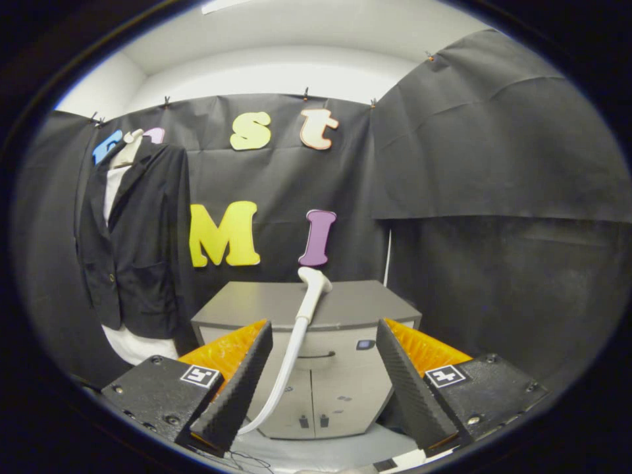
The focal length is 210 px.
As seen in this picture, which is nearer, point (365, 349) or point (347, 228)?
point (365, 349)

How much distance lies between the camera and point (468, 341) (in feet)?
1.44

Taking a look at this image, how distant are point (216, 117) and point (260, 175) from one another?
18.82 inches

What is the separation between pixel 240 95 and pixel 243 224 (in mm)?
820

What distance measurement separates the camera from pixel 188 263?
49.7cm

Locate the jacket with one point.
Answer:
(131,243)

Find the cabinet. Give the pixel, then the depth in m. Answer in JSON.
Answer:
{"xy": [355, 306], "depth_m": 0.490}

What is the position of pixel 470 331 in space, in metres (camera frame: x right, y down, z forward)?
(0.457, 0.325, 0.442)

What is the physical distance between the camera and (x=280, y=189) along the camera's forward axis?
0.91m

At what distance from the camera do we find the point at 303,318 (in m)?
0.40

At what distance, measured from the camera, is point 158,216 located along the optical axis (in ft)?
1.46

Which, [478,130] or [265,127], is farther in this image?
[265,127]

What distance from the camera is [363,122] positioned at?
0.94 metres

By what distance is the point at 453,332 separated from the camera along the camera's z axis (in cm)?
50.8

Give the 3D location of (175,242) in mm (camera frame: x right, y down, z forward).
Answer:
(-377, 15, 475)

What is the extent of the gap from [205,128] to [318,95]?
0.62 meters

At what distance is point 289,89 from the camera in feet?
2.82

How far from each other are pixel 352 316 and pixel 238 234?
2.158 feet

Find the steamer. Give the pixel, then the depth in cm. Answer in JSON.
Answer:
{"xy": [309, 296], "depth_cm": 47.3}

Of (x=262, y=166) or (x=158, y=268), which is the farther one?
(x=262, y=166)
